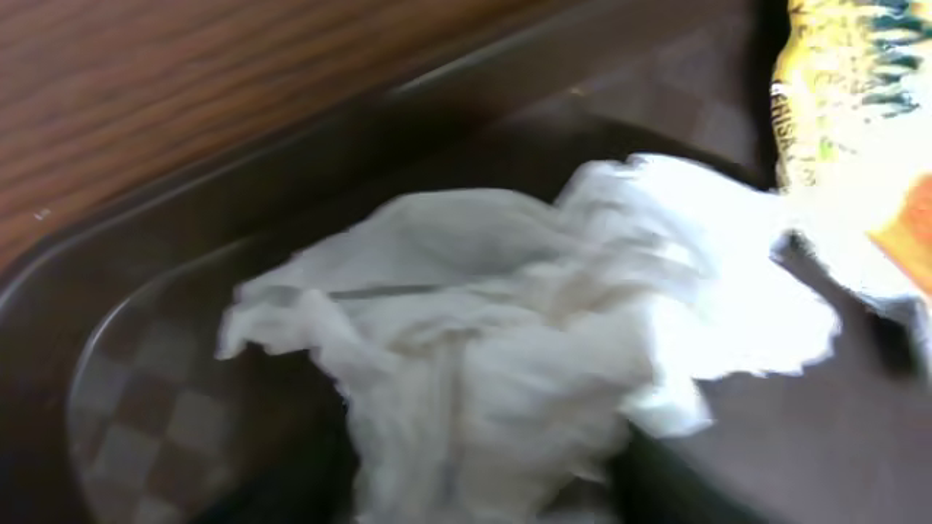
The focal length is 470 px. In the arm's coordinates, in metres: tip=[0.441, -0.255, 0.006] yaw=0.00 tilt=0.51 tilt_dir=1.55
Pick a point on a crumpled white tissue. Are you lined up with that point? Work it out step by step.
Crumpled white tissue: at (526, 320)
Spot straight below the gripper: (464, 429)
Gap right in the image ≈ 0.010 m
Gap up in the image ≈ 0.023 m
Image right, in the arm's axes = (cos(yaw), sin(yaw)) = (cos(0.00), sin(0.00)) = (1.000, 0.000)
Image up, in the arm's axes = (-sin(yaw), cos(yaw)) = (0.000, 1.000)
Move = gap right × image right + gap up × image up = 0.010 × (1.000, 0.000) + 0.023 × (0.000, 1.000) = (0.010, 0.023) m
New position = tip + move = (0.441, -0.255) + (0.010, 0.023) = (0.451, -0.232) m
Length of the move = √(0.010² + 0.023²) = 0.025 m
Lined up (within 0.02 m)? 0.025 ≥ 0.02, so no
